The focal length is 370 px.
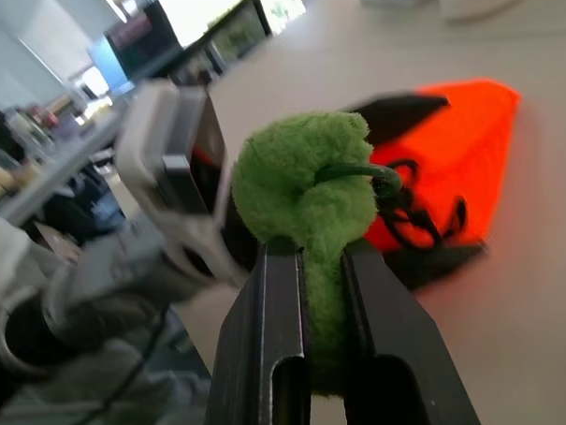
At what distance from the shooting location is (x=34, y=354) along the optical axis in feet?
0.806

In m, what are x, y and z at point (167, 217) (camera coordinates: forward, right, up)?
(0.151, -0.047, -0.002)

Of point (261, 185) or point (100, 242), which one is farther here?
point (100, 242)

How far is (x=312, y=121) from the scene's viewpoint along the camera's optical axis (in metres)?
0.091

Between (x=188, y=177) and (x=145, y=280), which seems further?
(x=145, y=280)

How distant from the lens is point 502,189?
0.717 feet

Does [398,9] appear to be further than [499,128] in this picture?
Yes

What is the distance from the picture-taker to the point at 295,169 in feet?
0.296

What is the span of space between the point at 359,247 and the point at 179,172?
7.4cm

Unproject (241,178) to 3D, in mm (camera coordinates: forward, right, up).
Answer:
(100, -11, 9)

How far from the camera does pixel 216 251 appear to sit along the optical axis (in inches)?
6.41

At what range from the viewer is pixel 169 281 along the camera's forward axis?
204mm

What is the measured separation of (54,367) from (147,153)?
213 millimetres

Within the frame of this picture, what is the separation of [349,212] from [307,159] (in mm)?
16

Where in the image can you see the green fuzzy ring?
(306, 197)

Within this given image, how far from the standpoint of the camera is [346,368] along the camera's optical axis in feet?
0.221

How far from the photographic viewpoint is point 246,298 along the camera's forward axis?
7.0 cm
